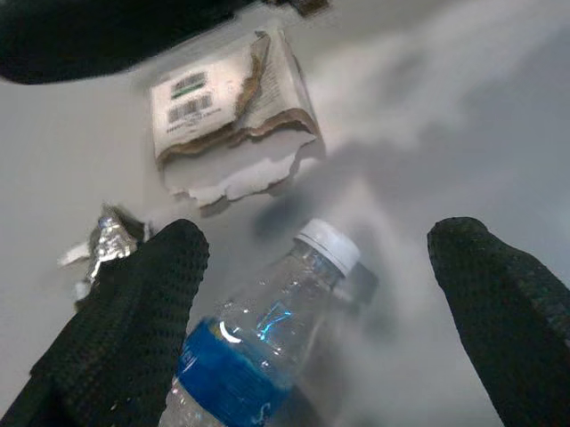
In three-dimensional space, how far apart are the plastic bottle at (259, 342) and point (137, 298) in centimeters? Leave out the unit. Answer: 9.1
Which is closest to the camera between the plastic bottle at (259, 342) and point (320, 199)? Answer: plastic bottle at (259, 342)
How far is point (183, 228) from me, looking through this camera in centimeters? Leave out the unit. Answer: 9.3
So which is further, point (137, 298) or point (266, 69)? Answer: point (266, 69)
